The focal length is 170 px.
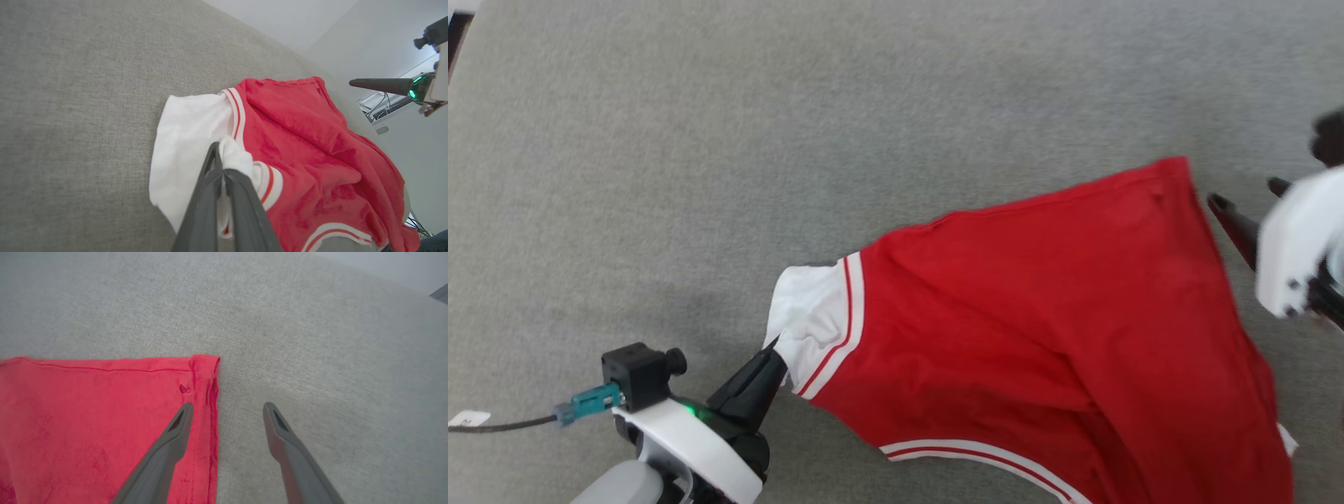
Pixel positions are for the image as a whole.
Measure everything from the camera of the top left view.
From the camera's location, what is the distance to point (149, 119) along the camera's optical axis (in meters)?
0.129

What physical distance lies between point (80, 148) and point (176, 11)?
203 mm

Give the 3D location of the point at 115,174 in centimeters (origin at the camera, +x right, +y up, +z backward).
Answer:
(-6.5, -3.2, -10.3)

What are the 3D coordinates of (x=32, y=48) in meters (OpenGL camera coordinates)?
(-0.132, 0.050, -0.112)

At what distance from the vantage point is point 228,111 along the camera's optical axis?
16.4 cm

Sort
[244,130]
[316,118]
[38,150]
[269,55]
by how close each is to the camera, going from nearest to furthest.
[38,150] → [244,130] → [316,118] → [269,55]

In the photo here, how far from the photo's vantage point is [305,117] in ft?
0.710

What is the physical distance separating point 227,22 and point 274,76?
0.399 ft

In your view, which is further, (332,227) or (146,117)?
(332,227)

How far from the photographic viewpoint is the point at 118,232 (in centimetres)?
9.2

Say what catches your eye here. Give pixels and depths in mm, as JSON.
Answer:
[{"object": "garment", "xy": [307, 147], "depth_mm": 216}]

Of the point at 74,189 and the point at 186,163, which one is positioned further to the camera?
the point at 186,163

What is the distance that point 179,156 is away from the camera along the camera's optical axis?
124mm

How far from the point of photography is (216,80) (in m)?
0.187

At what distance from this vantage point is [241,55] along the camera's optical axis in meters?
0.245

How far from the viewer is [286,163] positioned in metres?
0.178

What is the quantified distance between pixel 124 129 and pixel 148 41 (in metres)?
0.098

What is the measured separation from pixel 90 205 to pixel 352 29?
40.74 inches
